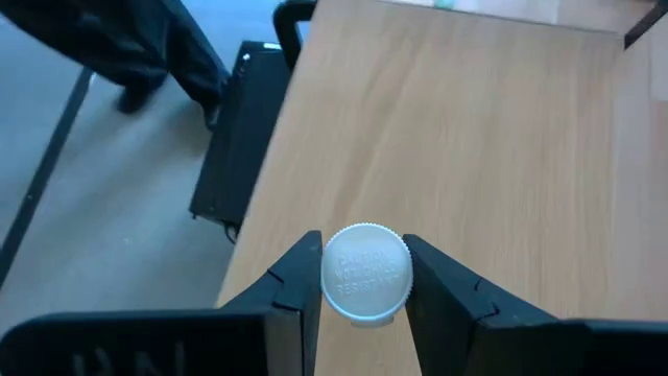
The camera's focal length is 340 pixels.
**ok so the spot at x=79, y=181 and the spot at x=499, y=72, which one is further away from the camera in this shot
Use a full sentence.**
Between the spot at x=79, y=181 and the spot at x=499, y=72, the greater distance from the camera belongs to the spot at x=79, y=181.

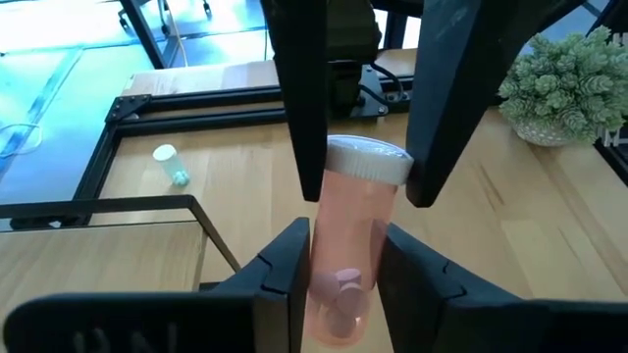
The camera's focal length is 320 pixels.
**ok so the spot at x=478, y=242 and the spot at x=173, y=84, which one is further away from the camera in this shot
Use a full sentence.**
Between the spot at x=478, y=242 and the spot at x=173, y=84, the greater distance from the camera belongs to the spot at x=173, y=84.

